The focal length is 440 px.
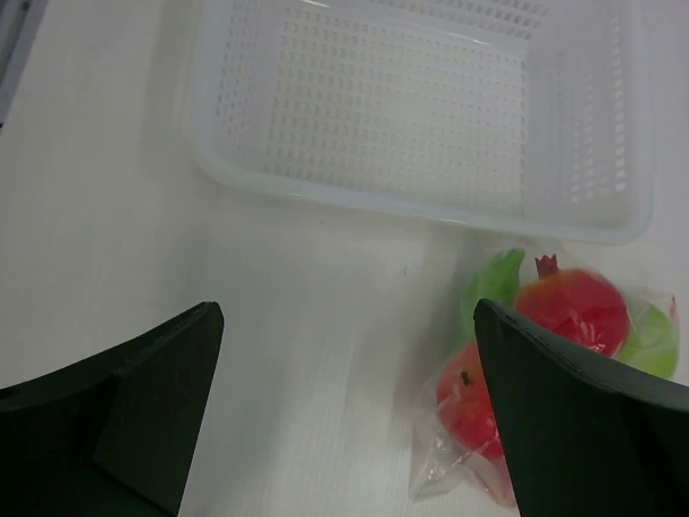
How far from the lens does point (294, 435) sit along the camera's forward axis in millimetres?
358

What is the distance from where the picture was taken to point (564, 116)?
41.3cm

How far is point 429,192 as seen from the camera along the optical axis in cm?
41.3

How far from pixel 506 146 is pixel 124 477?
435 mm

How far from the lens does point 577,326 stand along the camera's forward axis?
0.295 metres

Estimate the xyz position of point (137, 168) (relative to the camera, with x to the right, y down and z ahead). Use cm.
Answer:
(-17.4, -7.5, 37.0)

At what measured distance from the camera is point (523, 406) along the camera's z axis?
10.9cm

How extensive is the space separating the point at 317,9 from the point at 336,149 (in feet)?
0.468

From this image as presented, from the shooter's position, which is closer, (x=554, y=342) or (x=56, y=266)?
(x=554, y=342)

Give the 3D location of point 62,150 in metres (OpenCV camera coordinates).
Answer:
(-0.232, -0.089, 0.361)

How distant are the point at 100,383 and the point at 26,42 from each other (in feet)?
1.384

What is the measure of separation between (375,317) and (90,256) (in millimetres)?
238

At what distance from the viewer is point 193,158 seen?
1.245 ft

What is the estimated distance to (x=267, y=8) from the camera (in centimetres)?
40.7

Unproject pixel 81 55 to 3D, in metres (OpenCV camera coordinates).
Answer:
(-0.228, -0.176, 0.378)

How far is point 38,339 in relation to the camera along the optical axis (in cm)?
33.4

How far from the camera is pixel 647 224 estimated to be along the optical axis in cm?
33.4

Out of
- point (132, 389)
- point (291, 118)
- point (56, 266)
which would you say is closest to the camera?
point (132, 389)

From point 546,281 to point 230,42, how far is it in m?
0.314

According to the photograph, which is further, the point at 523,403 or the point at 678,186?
the point at 678,186

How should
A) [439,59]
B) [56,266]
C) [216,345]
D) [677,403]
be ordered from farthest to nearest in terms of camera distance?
[439,59] > [56,266] > [216,345] > [677,403]

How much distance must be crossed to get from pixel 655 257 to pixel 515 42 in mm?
265

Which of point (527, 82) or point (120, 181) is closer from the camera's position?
point (120, 181)
